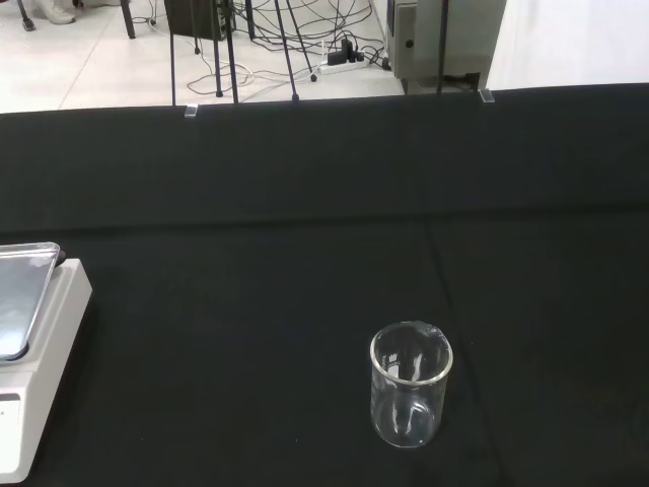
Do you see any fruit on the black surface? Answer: No, there is no fruit on the black surface.
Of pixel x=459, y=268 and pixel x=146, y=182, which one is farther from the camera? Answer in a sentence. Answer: Of pixel x=146, y=182 and pixel x=459, y=268, the one farther from the camera is pixel x=146, y=182.
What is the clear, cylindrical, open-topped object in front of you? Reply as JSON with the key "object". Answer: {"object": "glass beaker"}
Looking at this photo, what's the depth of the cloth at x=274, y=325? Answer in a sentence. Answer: The camera sees the cloth at x=274, y=325 at a depth of 664 mm.
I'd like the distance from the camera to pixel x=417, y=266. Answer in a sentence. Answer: Pixel x=417, y=266 is at a depth of 733 mm.
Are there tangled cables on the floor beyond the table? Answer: Yes, there are.
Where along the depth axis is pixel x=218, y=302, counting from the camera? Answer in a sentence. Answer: The distance from the camera to pixel x=218, y=302 is 691 mm.
